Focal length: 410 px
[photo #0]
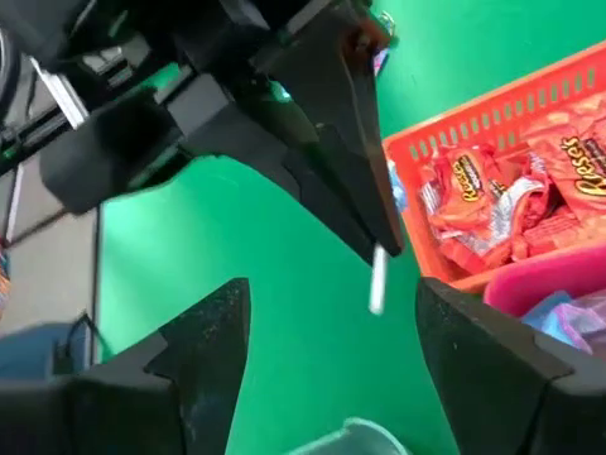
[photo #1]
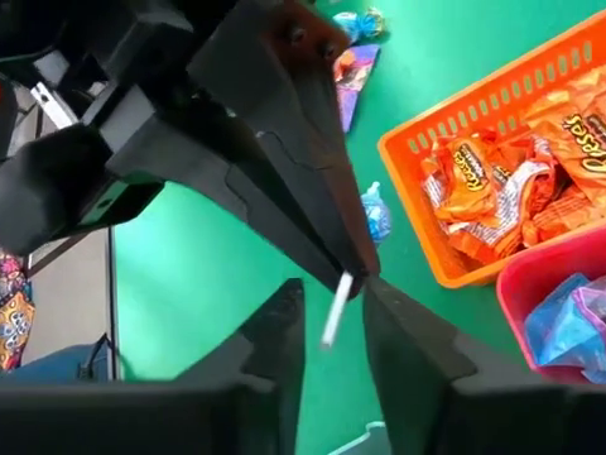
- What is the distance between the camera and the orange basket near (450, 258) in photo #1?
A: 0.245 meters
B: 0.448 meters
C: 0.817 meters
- A
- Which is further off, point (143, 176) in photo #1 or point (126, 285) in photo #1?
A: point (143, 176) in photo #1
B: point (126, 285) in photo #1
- B
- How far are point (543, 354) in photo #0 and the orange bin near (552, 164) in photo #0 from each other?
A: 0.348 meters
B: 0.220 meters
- B
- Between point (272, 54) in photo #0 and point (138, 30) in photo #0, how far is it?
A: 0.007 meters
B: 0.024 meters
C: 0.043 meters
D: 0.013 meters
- C
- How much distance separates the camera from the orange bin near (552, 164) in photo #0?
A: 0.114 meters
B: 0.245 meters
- B
